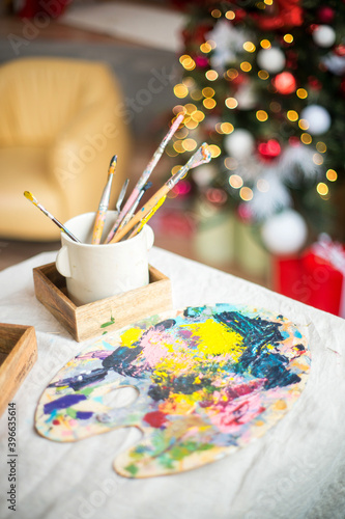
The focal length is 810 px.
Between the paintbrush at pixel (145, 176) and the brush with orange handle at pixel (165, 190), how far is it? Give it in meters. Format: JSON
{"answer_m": 0.044}
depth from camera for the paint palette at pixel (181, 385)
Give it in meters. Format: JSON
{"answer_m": 0.947}
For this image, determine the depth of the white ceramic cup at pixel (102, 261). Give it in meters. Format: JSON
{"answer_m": 1.015}
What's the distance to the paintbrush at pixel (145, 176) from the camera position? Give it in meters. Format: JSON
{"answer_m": 1.051}
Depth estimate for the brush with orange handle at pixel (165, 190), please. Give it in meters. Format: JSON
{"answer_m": 1.022}
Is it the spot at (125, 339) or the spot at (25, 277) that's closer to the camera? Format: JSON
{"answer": "spot at (125, 339)"}
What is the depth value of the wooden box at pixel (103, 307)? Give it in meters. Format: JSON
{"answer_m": 1.029}
